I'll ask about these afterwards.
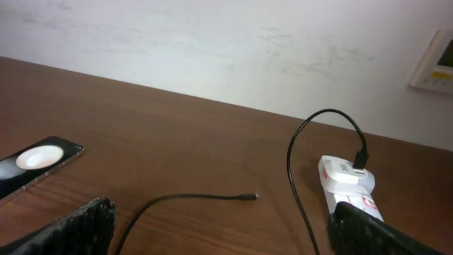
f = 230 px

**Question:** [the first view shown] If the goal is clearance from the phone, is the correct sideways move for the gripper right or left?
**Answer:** right

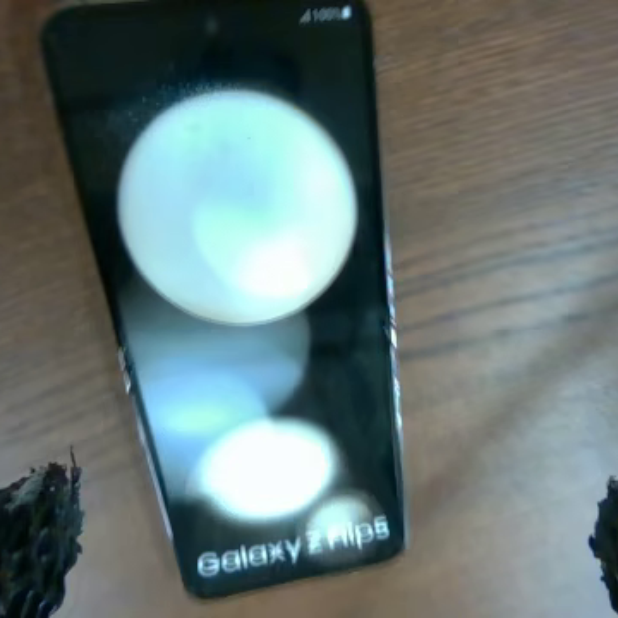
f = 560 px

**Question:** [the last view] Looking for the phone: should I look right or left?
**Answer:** left

